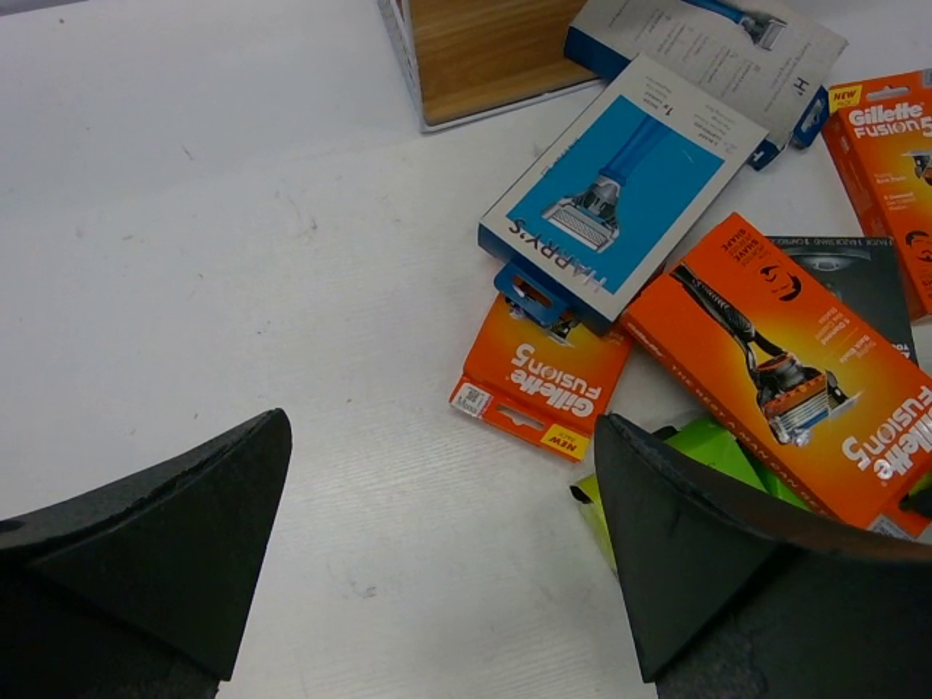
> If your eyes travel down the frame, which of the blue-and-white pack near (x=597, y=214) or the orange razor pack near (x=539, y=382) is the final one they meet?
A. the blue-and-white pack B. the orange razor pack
B. the orange razor pack
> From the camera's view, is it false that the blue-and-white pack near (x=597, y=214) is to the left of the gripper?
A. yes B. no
A. yes
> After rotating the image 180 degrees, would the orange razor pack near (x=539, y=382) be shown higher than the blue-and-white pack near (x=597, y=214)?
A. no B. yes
B. yes
